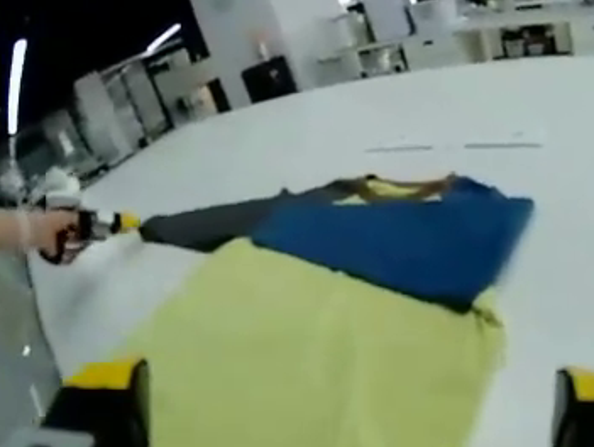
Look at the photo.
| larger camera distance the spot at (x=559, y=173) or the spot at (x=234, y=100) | the spot at (x=234, y=100) |
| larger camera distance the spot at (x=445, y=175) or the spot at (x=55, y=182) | the spot at (x=55, y=182) |
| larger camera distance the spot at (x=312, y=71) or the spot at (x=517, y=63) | the spot at (x=312, y=71) |
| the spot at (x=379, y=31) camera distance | 89.0 inches |
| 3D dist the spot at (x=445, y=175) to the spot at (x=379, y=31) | 90.7 inches |
